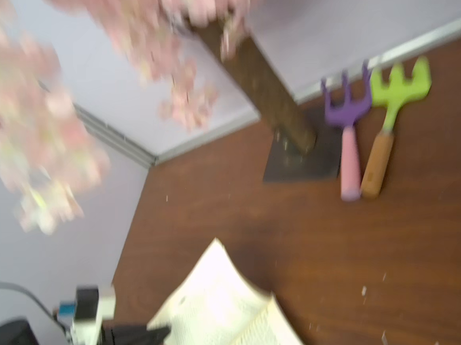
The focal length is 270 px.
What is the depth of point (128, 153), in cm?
83.7
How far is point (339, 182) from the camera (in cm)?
40.4
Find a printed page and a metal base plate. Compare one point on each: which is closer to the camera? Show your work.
Printed page: pixel (214, 304), depth ~ 40.0 cm
Metal base plate: pixel (288, 166), depth ~ 48.0 cm
Compare the depths: 40.0 < 48.0
Answer: printed page
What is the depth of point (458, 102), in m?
0.342
